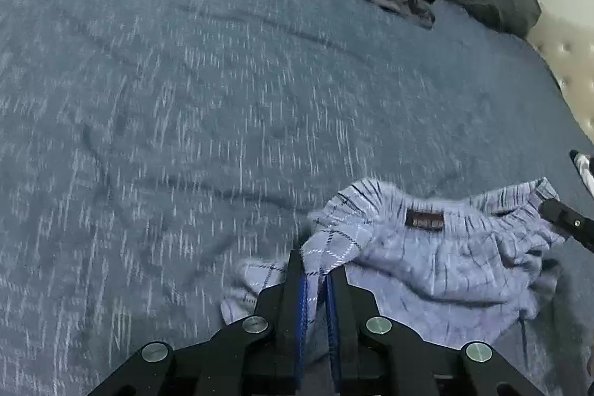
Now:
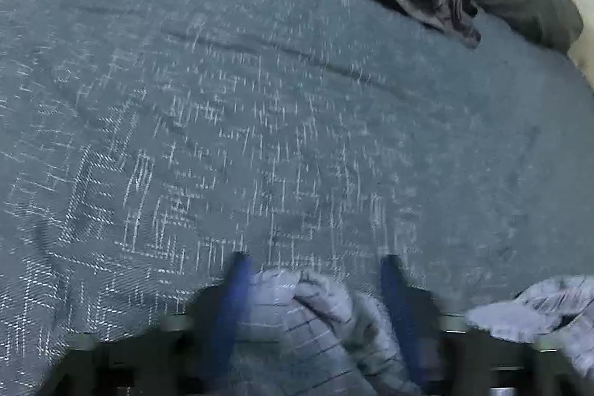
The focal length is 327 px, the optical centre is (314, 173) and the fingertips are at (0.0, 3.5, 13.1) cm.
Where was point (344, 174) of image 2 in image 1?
[315, 107]
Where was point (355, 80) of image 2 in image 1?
[322, 45]
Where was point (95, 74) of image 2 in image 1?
[123, 31]
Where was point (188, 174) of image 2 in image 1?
[201, 98]
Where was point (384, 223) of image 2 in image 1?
[347, 141]
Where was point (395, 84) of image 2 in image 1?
[355, 50]
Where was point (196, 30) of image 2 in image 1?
[197, 5]
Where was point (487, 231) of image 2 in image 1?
[436, 159]
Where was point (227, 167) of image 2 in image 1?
[229, 95]
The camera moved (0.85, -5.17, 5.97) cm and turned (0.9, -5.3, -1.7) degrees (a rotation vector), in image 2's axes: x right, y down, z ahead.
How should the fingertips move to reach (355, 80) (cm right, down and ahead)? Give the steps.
Same point in image 1: (322, 45)
Lens distortion: too large to triangulate
Depth by eye ≈ 27.3 cm
Right of the camera ≈ 3.5 cm
Down from the camera ≈ -8.0 cm
Offset = (right, down, depth) - fingertips = (3.5, -8.0, 27.3) - (0.0, 3.5, 13.1) = (3.5, -11.5, 14.2) cm
Between the fingers? no
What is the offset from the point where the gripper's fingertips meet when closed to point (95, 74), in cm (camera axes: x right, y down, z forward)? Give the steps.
Same point in image 1: (123, 31)
Lens distortion: noticeable, but triangulation still works here
With the camera's turn undone = (123, 31) rotated by (-0.9, 5.3, 1.7) degrees = (167, 39)
Shift in x = 167 - 95 = 72 px
Pixels from centre = 167 - 314 = -147 px
Depth = (focal length * move right - pixels from centre * move ahead) / shift = (327 * 0.85 - (-147) * 5.97) / 72 = (277.95 - (-877.59)) / 72 = 1155.54 / 72 = 16.0 cm
Right of the camera ≈ -13.3 cm
Down from the camera ≈ -6.1 cm
Offset = (right, down, depth) - fingertips = (-13.3, -6.1, 16.0) - (0.0, 3.5, 13.1) = (-13.3, -9.6, 2.9) cm
Between the fingers? no
